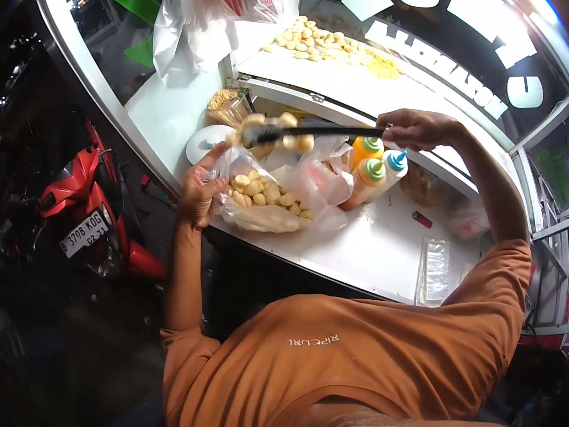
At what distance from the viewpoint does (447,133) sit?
23.1 centimetres

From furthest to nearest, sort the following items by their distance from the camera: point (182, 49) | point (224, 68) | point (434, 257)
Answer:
point (434, 257) > point (224, 68) > point (182, 49)

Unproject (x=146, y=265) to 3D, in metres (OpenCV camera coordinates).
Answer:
(-0.778, 0.294, 1.034)

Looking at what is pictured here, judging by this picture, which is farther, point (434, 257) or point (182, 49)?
point (434, 257)

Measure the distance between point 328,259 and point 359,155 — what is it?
260 millimetres

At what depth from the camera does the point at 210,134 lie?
0.44 meters

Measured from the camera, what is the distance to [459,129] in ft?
0.70

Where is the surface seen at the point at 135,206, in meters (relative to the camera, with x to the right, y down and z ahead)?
(-1.120, -0.057, 1.372)

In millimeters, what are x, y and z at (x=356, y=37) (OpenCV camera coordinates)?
(301, -726, 645)

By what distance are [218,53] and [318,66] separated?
1.049 ft

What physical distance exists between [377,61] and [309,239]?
0.70m

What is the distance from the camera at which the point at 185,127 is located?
16.38 inches

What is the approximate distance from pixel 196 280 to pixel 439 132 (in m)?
0.45

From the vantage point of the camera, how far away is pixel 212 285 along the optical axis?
1598 millimetres

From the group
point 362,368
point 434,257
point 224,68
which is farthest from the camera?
point 434,257

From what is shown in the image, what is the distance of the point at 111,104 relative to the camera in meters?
0.18

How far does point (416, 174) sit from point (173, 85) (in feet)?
2.20

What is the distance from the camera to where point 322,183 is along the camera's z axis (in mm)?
460

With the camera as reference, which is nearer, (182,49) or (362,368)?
(362,368)

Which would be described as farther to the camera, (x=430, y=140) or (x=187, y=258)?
(x=187, y=258)

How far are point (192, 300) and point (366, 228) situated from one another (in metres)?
0.46

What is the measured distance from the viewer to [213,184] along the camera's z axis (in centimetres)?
30.7

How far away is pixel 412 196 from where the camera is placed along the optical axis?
604 millimetres
